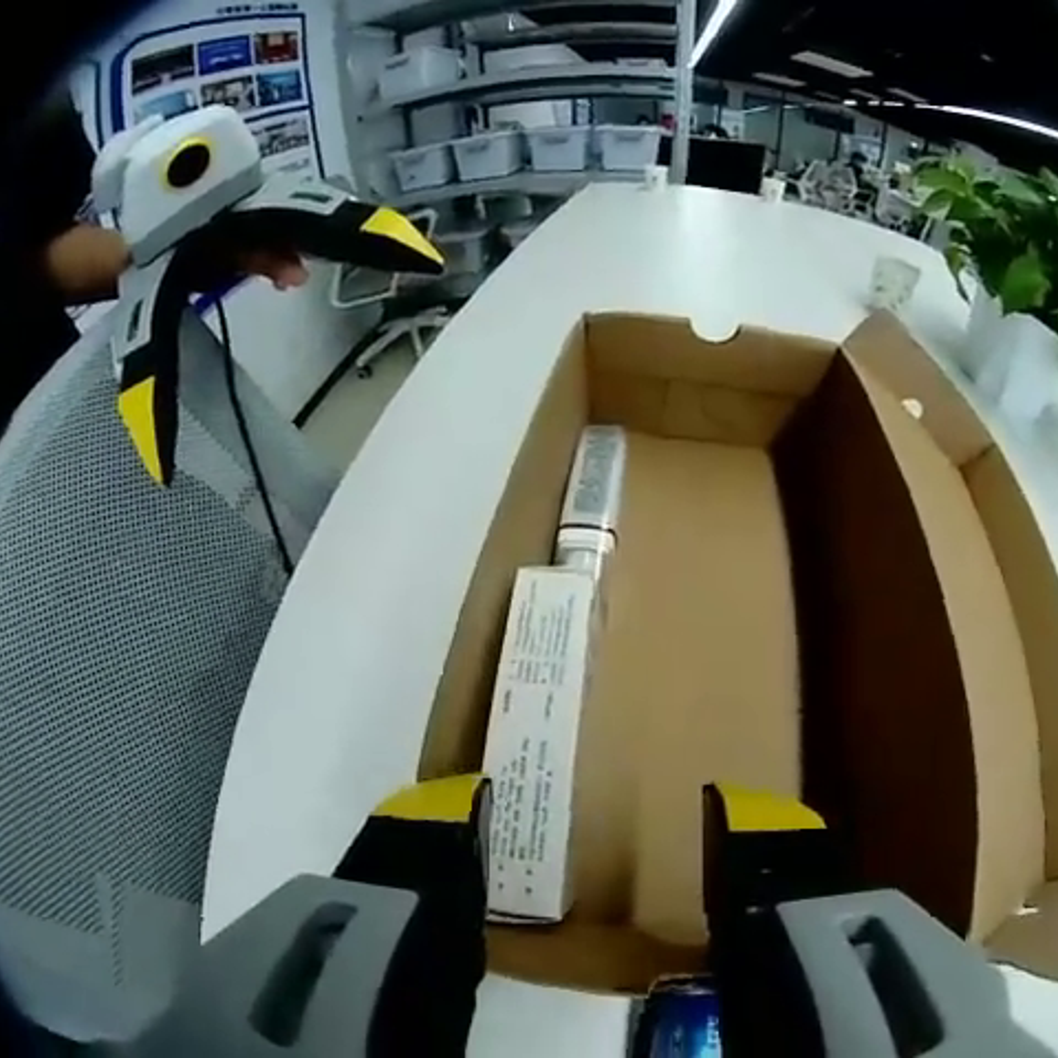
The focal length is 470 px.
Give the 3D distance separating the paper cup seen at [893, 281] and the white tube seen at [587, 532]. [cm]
58.3
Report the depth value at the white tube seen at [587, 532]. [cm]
21.8
